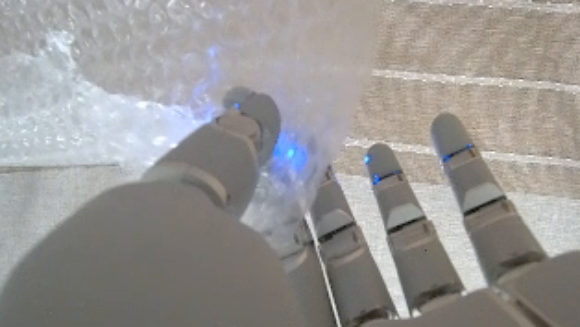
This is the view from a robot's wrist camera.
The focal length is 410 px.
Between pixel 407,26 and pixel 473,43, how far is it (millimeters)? 109 mm
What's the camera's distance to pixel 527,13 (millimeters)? 638 mm
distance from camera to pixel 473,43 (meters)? 0.66 m
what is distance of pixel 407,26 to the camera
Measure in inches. 27 in
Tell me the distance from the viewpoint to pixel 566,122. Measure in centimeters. 63 cm
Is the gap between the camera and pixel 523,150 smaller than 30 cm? no
